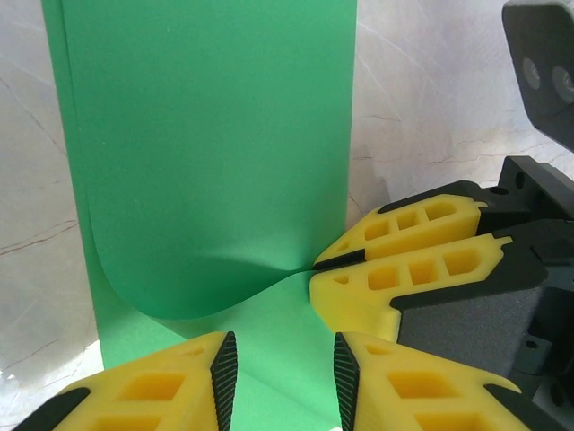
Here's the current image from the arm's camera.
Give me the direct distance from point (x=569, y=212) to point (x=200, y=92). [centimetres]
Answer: 11.5 cm
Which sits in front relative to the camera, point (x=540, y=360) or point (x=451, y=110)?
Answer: point (x=540, y=360)
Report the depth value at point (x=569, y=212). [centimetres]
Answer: 10.5 cm
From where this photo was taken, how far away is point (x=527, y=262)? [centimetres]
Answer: 9.3 cm
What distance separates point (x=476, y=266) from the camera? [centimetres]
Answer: 10.4 cm
